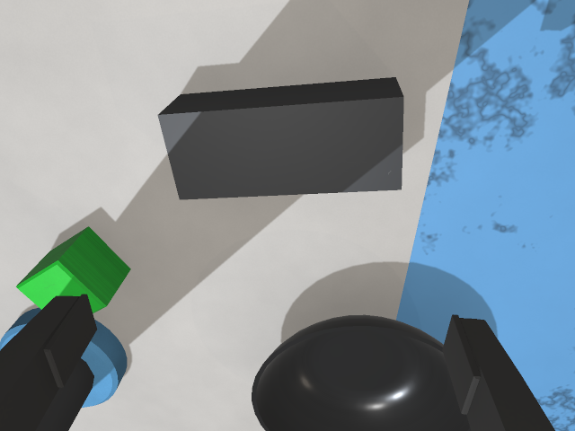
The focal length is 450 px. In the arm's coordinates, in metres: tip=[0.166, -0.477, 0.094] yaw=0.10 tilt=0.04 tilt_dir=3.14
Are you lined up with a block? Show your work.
Block: pixel (287, 139)
Spot straight below the gripper: (298, 161)
Gap right in the image ≈ -0.006 m
Gap up in the image ≈ 0.010 m
Image right, in the arm's axes = (cos(yaw), sin(yaw)) = (cos(0.10), sin(0.10)) = (0.995, 0.100)
Image up, in the arm's axes = (-sin(yaw), cos(yaw)) = (-0.100, 0.995)
Move = gap right × image right + gap up × image up = -0.006 × (0.995, 0.100) + 0.010 × (-0.100, 0.995) = (-0.007, 0.009) m
Target = tip + move = (0.166, -0.477) + (-0.007, 0.009) = (0.159, -0.468) m
Length of the move = √((-0.007)² + 0.009²) = 0.011 m
Lined up (within 0.02 m)? 0.011 < 0.02, so yes
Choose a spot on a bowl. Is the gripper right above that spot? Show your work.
Bowl: pixel (358, 380)
Spot straight below the gripper: (298, 161)
Gap right in the image ≈ 0.046 m
Gap up in the image ≈ -0.184 m
Image right, in the arm's axes = (cos(yaw), sin(yaw)) = (cos(0.10), sin(0.10)) = (0.995, 0.100)
Image up, in the arm's axes = (-sin(yaw), cos(yaw)) = (-0.100, 0.995)
Move = gap right × image right + gap up × image up = 0.046 × (0.995, 0.100) + (-0.184) × (-0.100, 0.995) = (0.064, -0.178) m
Target = tip + move = (0.166, -0.477) + (0.064, -0.178) = (0.230, -0.655) m
Length of the move = √(0.064² + (-0.178)²) = 0.189 m
Lined up (within 0.02 m)? 0.189 ≥ 0.02, so no
